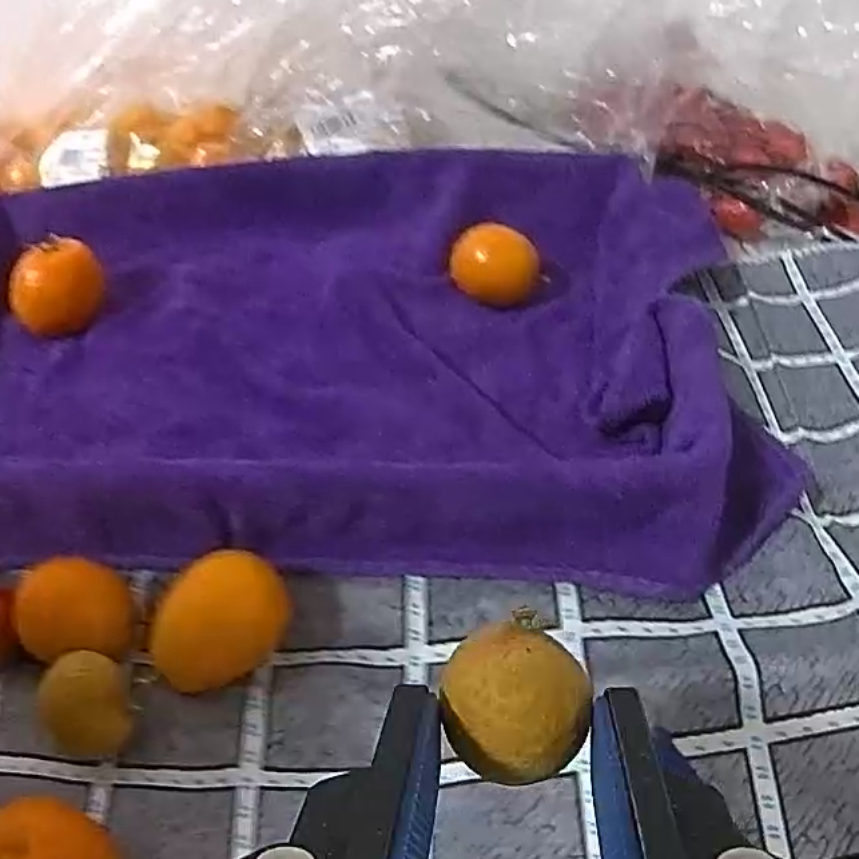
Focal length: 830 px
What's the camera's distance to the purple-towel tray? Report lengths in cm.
about 27.6cm
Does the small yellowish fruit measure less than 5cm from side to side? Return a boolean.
true
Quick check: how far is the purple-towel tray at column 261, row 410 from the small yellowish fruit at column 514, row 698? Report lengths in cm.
about 19.5cm
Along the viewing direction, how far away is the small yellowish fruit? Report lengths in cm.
about 11.2cm
